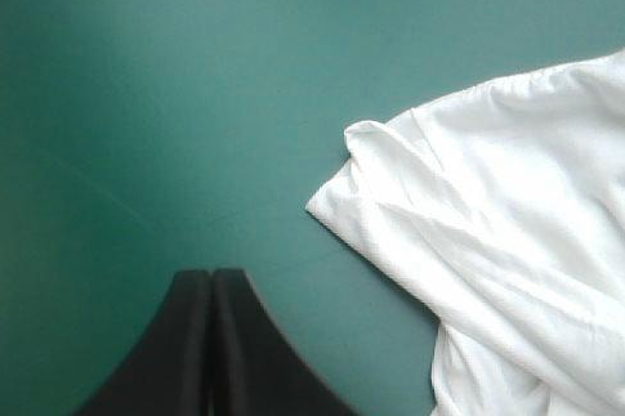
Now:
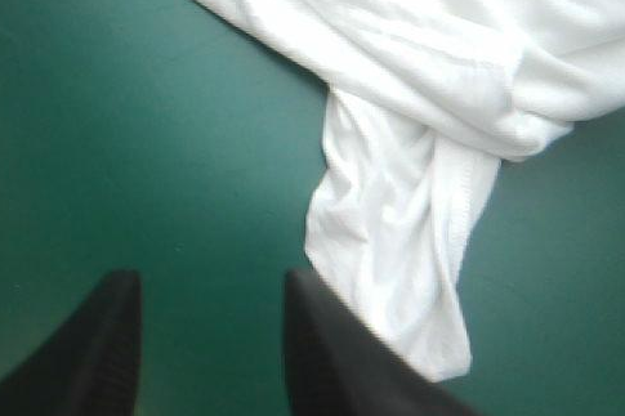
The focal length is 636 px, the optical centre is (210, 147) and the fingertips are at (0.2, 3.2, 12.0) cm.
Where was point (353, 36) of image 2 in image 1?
[468, 277]
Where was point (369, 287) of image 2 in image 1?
out of view
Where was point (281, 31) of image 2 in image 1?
[397, 260]
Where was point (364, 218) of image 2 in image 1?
out of view
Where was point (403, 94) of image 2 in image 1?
[518, 344]
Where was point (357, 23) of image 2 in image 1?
[472, 266]
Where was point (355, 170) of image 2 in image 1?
[465, 413]
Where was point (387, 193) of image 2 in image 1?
out of view
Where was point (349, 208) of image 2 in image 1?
out of view
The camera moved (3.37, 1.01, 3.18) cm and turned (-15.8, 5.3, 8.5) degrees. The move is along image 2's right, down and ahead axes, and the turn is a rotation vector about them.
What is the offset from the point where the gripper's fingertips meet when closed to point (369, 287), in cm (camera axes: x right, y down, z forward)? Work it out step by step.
In image 1: out of view, so can't triangulate
Depth ≈ 30.7 cm
Right of the camera = (x - centre x) * depth / focal length = (369 - 210) * 30.7 / 636 = 7.7 cm
Down from the camera = (y - centre y) * depth / focal length = (287 - 147) * 30.7 / 636 = 6.8 cm
Offset = (right, down, depth) - fingertips = (7.7, 6.8, 30.7) - (0.2, 3.2, 12.0) = (7.5, 3.6, 18.7) cm
Would the fingertips close on that exact spot? no
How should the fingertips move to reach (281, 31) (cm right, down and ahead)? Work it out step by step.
In image 1: (397, 260)
Lens distortion: small
Without the rotation = (397, 260) rotated by (15.8, -5.3, -8.5) degrees = (335, 59)
Disparity in x = 335 - 281 = 54 px
Pixels from centre = 335 - 210 = 125 px
Depth = (focal length * move right - pixels from centre * move ahead) / disparity = (636 * 3.37 - 125 * 3.18) / 54 = (2143.32 - 397.5) / 54 = 1745.82 / 54 = 32.3 cm
Right of the camera = (x - centre x) * depth / focal length = (281 - 210) * 32.3 / 636 = 3.6 cm
Down from the camera = (y - centre y) * depth / focal length = (31 - 147) * 32.3 / 636 = -5.9 cm
Offset = (right, down, depth) - fingertips = (3.6, -5.9, 32.3) - (0.2, 3.2, 12.0) = (3.4, -9.1, 20.3) cm
Would the fingertips close on that exact spot? no
